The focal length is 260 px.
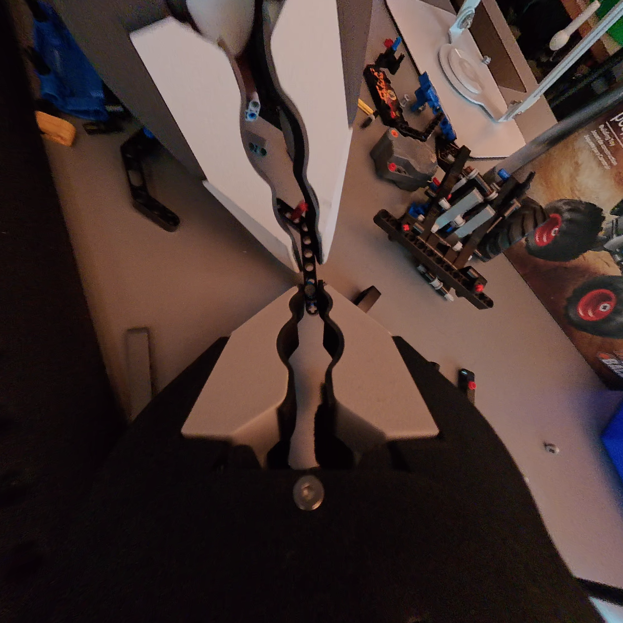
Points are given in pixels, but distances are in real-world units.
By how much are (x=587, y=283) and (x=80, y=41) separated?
36.1 cm

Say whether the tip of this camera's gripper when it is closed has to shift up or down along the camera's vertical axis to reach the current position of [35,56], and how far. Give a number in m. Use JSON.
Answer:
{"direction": "up", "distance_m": 0.101}

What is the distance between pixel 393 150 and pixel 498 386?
20.7 cm

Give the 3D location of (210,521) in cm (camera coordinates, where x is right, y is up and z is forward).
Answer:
(-1.8, -3.7, 4.5)

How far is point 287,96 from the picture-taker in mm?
95

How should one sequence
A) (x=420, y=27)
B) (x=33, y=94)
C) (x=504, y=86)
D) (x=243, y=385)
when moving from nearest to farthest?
(x=243, y=385)
(x=33, y=94)
(x=420, y=27)
(x=504, y=86)

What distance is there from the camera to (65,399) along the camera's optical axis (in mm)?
93

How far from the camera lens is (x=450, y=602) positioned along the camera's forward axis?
0.04m

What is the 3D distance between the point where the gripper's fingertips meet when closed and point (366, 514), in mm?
118

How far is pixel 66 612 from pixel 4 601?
77mm

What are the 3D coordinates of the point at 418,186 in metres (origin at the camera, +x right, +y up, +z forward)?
(0.093, 0.108, 0.227)

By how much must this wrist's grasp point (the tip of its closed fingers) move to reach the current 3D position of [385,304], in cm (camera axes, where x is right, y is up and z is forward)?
(5.3, -1.0, 3.7)

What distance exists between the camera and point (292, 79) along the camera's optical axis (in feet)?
0.30

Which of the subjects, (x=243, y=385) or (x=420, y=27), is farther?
(x=420, y=27)

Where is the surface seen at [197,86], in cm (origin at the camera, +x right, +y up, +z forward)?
(-3.8, 7.4, 8.6)

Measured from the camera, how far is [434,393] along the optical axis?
74mm

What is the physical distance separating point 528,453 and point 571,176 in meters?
0.22

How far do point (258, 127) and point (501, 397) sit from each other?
0.918ft

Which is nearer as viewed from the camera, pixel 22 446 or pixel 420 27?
pixel 22 446

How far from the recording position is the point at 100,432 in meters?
0.10

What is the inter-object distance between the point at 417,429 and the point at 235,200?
10.6cm

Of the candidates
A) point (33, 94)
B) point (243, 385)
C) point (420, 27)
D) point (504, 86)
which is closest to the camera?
point (243, 385)

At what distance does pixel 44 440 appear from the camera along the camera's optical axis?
8.7cm

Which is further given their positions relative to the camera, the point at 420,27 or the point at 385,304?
the point at 420,27

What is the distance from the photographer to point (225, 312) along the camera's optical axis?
0.14m

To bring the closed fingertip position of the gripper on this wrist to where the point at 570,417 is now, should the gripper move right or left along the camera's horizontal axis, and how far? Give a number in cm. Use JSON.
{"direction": "right", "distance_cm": 24.2}

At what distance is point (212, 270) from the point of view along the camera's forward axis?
0.475 feet
